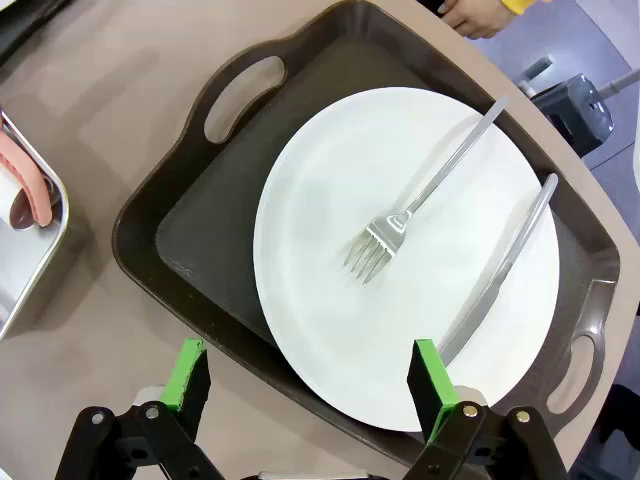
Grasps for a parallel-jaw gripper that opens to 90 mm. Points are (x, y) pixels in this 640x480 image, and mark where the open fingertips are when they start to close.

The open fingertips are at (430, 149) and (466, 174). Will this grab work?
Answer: Yes

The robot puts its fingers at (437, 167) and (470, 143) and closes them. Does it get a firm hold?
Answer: No

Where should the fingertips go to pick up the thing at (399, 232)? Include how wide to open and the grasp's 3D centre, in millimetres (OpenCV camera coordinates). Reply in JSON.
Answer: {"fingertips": [[433, 152], [459, 177]], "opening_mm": 29, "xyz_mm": [99, -65, 271]}

